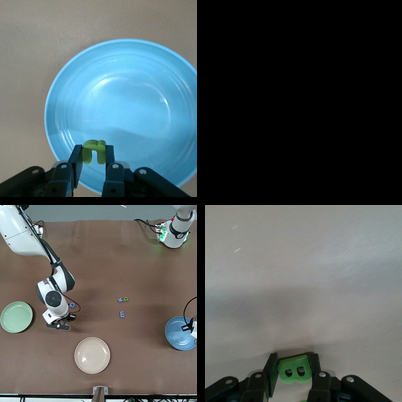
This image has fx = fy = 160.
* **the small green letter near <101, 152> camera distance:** 6 in
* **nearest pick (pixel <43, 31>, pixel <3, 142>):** pixel <43, 31>
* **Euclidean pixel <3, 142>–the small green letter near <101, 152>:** 7 in
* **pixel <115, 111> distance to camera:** 8 in
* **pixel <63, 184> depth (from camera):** 4 in
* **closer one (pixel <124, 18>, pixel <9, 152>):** pixel <124, 18>
